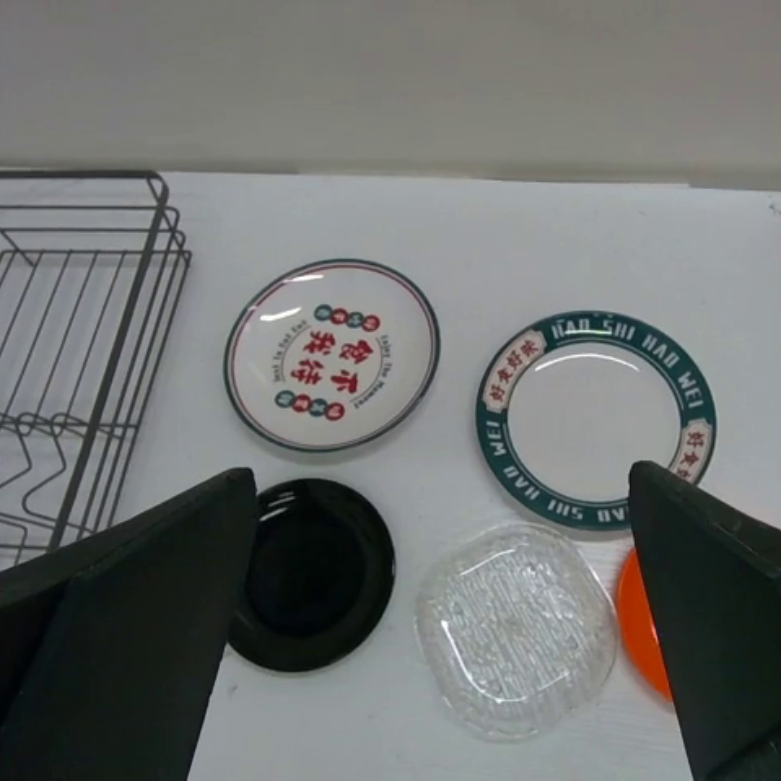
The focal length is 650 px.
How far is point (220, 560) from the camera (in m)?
0.126
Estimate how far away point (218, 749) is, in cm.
47.1
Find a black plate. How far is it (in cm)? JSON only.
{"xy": [321, 576], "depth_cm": 51.1}
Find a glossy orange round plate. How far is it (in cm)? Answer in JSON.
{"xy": [632, 601], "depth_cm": 48.9}
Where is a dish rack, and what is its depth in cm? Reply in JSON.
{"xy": [64, 264], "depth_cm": 66.8}
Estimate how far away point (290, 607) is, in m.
0.503
